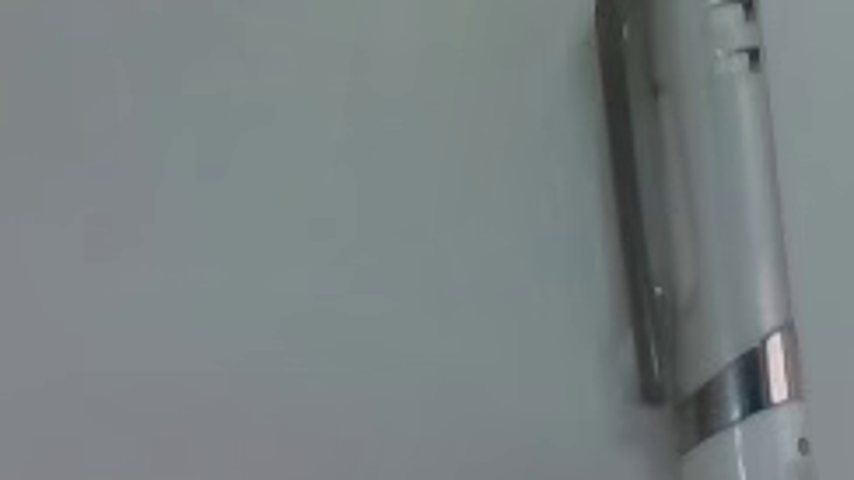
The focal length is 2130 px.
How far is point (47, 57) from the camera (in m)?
0.222
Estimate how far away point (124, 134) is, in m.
0.218
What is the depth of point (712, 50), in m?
0.214
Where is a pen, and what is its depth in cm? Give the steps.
Location: (719, 320)
Endpoints: (630, 299), (790, 281)
Size in pixels = sqrt((790 - 630)^2 + (299 - 281)^2) = 161 px
True size ≈ 1.5 cm
Depth = focal length * true size / size in pixels = 2130 * 1.5 / 161 = 19.8 cm
